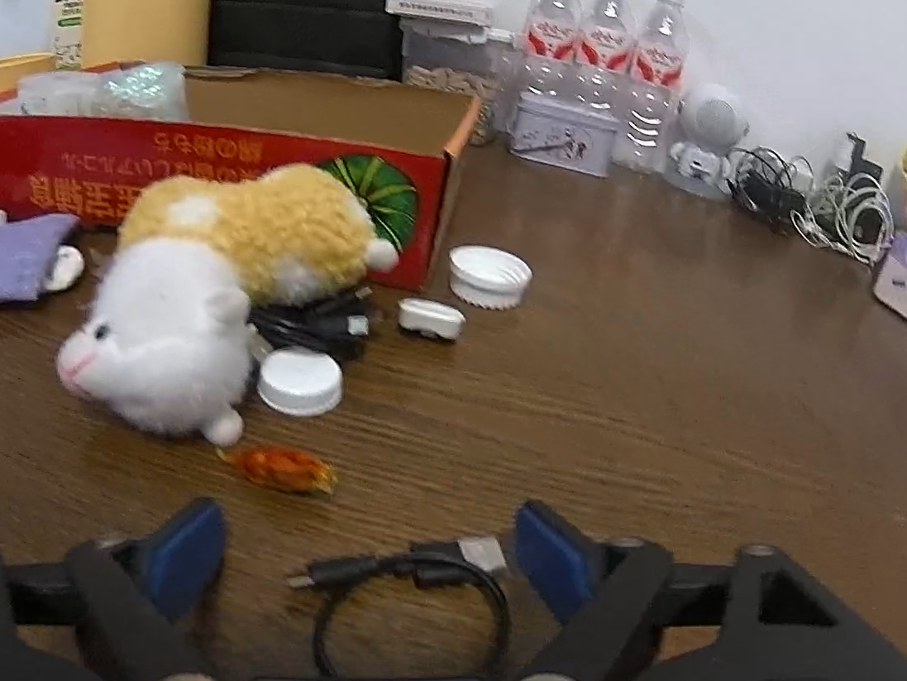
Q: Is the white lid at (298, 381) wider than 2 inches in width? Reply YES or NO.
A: NO.
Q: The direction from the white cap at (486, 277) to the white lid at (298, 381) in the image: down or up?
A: down
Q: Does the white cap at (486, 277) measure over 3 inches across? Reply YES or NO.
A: NO.
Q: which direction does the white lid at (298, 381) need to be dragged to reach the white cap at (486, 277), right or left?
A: right
